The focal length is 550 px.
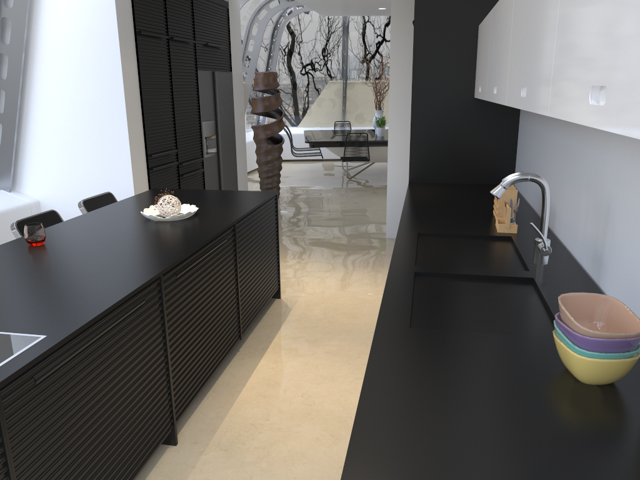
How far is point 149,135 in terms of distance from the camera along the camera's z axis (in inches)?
200

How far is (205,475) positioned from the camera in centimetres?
238

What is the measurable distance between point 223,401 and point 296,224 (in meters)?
3.97

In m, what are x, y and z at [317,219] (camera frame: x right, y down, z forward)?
(-0.03, -0.27, 7.02)

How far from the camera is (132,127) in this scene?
15.8 feet

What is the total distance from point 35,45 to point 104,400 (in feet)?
12.8

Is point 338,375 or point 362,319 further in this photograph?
point 362,319

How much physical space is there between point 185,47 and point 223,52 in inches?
40.3

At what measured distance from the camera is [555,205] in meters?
2.93

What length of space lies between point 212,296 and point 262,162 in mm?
5277

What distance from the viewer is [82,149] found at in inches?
193

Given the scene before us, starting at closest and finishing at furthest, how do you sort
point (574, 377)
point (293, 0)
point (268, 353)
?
point (574, 377) → point (268, 353) → point (293, 0)

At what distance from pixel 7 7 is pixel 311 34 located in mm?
7839

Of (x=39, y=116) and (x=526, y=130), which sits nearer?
(x=526, y=130)

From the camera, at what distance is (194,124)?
6.02 meters

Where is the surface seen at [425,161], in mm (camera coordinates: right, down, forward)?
(841, -626, 4425)

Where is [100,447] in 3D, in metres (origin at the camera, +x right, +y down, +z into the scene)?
(-0.79, 0.74, 1.98)

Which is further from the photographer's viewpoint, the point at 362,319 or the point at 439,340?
the point at 362,319

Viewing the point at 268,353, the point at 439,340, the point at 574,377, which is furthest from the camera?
the point at 268,353

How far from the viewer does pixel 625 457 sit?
1157 millimetres

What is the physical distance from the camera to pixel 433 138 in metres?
4.37

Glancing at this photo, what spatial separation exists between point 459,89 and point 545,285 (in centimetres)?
247

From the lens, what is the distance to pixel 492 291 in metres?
2.14
